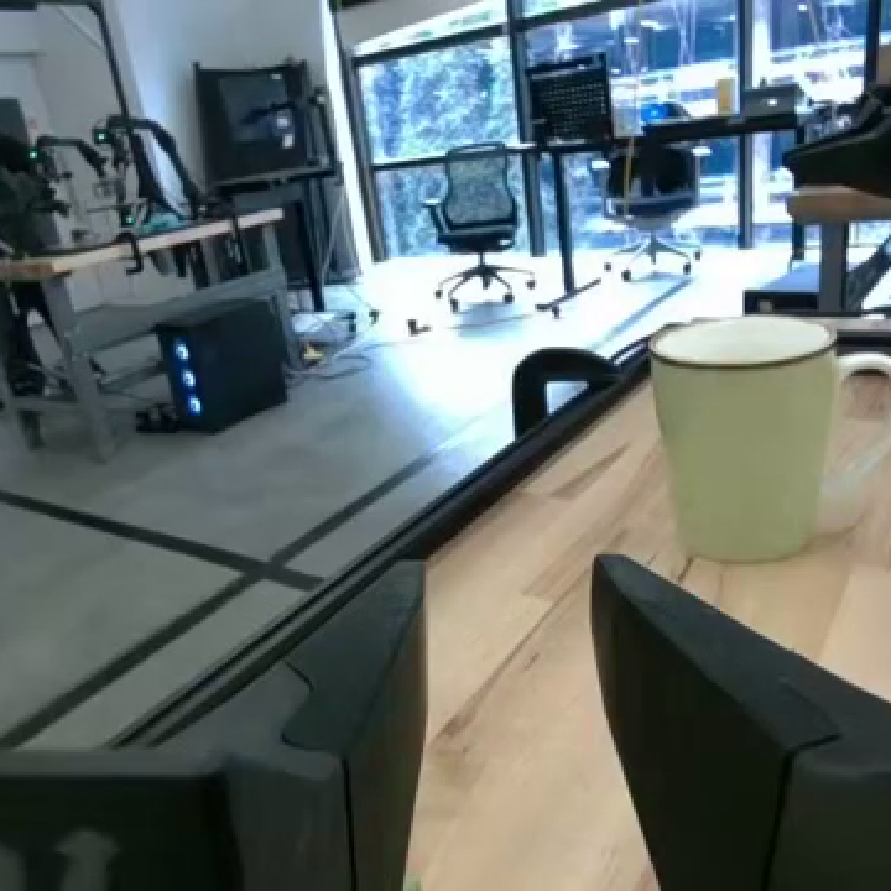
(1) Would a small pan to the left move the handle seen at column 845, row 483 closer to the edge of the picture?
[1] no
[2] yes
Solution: [2] yes
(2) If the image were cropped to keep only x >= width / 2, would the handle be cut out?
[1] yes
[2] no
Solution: [2] no
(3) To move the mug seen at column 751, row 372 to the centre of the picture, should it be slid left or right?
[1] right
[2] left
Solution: [2] left
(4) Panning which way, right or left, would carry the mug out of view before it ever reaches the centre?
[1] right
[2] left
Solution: [2] left
